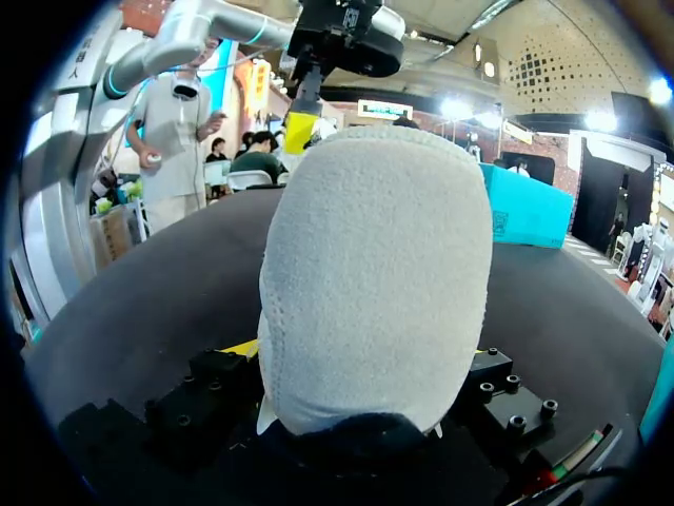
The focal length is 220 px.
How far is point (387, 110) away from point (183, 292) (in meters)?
6.452

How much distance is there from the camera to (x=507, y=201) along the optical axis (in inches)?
12.67

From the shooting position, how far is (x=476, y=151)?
3.413 m

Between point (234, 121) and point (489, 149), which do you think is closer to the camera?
point (234, 121)

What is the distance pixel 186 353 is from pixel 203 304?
6.1 cm

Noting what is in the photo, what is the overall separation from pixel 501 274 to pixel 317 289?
28.4cm

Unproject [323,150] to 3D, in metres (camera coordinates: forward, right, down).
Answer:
(0.054, -0.007, -0.029)

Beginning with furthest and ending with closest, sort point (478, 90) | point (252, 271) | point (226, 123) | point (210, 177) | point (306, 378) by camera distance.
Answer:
point (478, 90), point (226, 123), point (210, 177), point (252, 271), point (306, 378)

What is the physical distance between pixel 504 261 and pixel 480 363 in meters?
0.283

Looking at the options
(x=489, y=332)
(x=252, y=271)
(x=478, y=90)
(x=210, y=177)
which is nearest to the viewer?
(x=489, y=332)

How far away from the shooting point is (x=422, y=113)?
190.28 inches

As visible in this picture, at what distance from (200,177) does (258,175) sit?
2.253 ft

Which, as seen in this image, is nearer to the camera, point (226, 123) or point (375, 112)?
point (226, 123)

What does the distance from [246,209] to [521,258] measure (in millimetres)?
581

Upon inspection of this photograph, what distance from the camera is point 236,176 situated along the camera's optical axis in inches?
61.00

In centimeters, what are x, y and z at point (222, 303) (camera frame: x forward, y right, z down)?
(17.2, -11.5, 3.9)

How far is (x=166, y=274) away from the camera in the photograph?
201mm

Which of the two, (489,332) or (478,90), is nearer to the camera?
(489,332)

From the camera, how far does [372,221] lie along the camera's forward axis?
51mm

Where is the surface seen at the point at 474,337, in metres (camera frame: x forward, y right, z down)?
(0.055, 0.036, 0.023)

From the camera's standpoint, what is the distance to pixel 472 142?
3.506m

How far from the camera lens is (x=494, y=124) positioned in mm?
4109

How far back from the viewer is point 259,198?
0.597 metres
